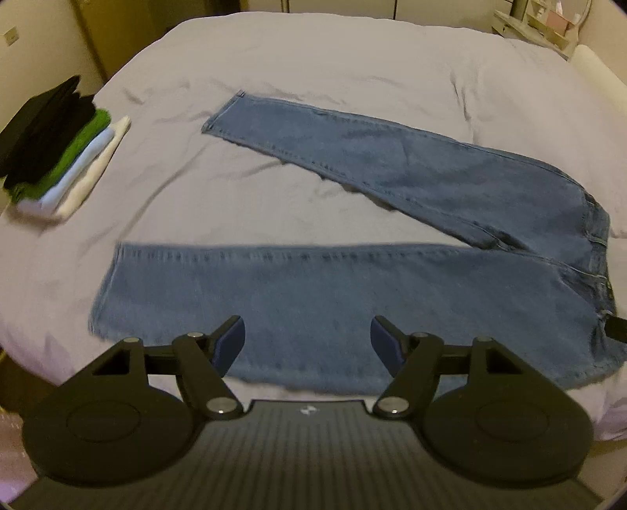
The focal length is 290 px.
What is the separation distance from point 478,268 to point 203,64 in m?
0.911

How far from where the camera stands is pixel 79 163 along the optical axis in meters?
0.503

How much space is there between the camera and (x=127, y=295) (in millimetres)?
397

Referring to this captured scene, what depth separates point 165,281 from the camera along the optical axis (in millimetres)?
408

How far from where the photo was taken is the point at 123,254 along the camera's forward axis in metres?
0.435

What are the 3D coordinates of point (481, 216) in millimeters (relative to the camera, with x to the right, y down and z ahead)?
(309, -71, 473)

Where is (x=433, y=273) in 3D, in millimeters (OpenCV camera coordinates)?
(175, 26, 401)

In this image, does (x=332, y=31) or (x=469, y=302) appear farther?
(x=332, y=31)

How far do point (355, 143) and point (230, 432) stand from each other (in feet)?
1.908

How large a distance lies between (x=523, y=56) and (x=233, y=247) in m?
1.151

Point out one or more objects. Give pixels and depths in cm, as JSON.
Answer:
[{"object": "bed", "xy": [313, 58], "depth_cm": 71.6}]

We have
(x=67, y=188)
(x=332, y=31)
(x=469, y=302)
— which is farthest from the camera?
(x=332, y=31)

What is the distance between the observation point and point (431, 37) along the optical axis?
78.1 cm

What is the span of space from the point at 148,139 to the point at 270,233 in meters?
0.409

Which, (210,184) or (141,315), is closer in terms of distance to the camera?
(141,315)

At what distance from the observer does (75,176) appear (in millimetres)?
495

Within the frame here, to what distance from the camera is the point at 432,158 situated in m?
0.524

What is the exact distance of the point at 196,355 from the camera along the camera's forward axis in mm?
85
